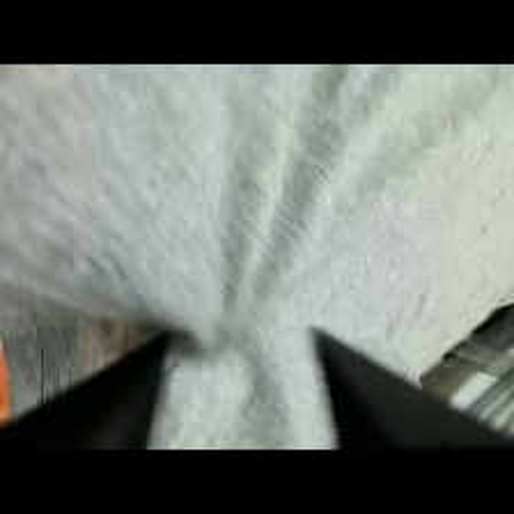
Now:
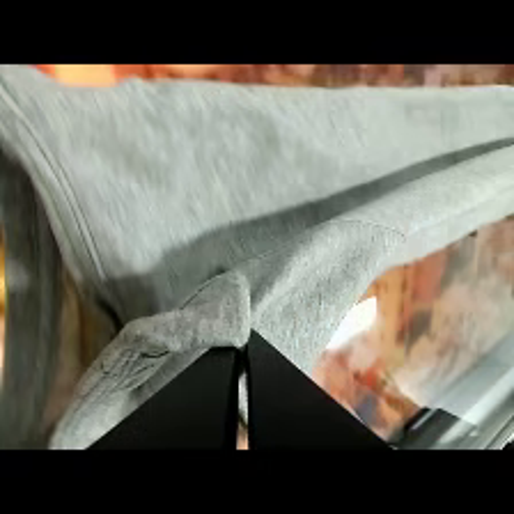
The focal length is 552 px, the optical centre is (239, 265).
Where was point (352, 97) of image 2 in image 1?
out of view
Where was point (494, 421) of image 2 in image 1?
out of view
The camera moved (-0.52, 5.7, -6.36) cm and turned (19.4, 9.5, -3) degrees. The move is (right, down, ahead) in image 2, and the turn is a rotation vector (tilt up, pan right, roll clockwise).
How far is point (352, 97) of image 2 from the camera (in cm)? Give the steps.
In image 1: out of view, so can't triangulate
Estimated depth ~ 31.5 cm
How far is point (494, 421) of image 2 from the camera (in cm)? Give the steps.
In image 1: out of view, so can't triangulate
Estimated depth ~ 76.1 cm
